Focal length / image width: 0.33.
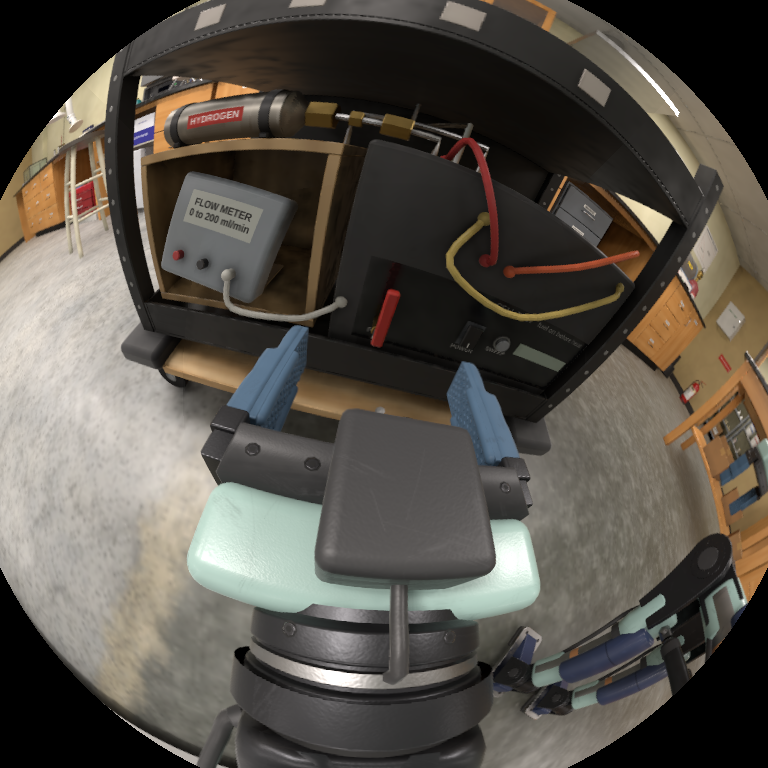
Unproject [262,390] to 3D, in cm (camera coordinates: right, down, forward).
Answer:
(-4.9, 0.3, 9.6)

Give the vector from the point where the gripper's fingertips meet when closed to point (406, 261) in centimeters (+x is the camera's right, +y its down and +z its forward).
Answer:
(2.3, -11.0, 7.9)

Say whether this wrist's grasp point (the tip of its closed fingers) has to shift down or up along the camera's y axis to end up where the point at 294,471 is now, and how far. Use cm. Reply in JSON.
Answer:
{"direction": "down", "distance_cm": 3.7}

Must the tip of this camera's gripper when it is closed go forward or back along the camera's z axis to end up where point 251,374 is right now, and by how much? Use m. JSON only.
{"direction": "back", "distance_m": 0.057}

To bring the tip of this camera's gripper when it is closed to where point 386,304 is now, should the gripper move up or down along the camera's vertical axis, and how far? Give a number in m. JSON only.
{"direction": "up", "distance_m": 0.061}

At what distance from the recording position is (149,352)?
0.286 metres

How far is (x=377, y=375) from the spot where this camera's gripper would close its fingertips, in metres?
0.193

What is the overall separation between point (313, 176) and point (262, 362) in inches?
15.65

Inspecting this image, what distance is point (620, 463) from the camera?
2.179ft

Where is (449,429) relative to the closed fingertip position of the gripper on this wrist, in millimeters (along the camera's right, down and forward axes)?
(16, 24, -100)

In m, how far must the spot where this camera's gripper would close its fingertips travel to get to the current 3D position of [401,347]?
0.174

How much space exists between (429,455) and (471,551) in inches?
0.83

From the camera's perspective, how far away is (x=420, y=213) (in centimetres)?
19.6

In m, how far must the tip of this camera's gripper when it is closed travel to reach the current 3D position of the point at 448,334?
0.172

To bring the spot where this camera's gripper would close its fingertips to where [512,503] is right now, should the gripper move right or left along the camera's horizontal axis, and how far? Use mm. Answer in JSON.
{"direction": "right", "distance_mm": 42}

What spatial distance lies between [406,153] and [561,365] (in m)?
0.338

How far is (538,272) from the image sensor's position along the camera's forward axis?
0.676 ft

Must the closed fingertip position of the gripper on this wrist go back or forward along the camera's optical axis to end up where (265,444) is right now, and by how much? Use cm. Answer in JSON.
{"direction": "back", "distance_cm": 9.1}

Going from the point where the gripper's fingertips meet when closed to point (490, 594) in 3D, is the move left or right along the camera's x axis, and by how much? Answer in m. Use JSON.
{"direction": "right", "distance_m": 0.027}

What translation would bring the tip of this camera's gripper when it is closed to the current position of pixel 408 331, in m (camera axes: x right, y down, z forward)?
(0.031, -0.050, 0.148)
